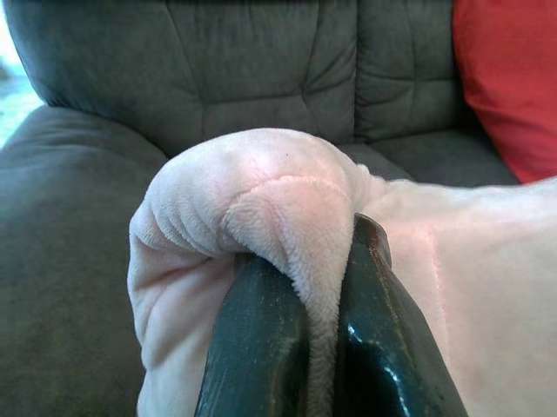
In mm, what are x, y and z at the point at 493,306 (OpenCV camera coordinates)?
(62, 29, 100)

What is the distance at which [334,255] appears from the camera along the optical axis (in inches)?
2.38

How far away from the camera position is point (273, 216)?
0.060 meters

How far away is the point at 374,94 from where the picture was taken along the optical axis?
84.3 cm

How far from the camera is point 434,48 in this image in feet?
2.731

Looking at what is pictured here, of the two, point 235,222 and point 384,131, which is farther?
point 384,131

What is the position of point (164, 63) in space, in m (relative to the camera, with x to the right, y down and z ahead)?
(-0.214, -0.262, 0.648)

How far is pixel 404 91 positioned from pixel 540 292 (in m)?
0.839

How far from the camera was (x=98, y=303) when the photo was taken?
1.088 ft

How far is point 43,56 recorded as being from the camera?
0.606 metres

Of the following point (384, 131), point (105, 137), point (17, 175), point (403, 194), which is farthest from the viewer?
point (384, 131)

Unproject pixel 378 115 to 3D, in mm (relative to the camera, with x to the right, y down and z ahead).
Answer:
(242, -221, 859)

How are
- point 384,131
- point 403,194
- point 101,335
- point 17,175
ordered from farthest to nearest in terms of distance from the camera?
point 384,131
point 17,175
point 101,335
point 403,194

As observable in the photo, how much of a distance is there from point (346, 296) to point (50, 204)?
1.477 feet

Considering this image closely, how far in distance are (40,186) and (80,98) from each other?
0.271 meters

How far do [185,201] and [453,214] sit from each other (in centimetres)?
9.5

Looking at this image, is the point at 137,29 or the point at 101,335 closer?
the point at 101,335

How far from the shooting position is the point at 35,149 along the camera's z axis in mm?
524

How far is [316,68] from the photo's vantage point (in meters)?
0.769

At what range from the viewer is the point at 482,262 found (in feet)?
0.356

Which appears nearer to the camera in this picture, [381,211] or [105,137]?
[381,211]

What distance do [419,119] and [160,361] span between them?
0.895 m

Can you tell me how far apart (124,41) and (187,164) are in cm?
66.2
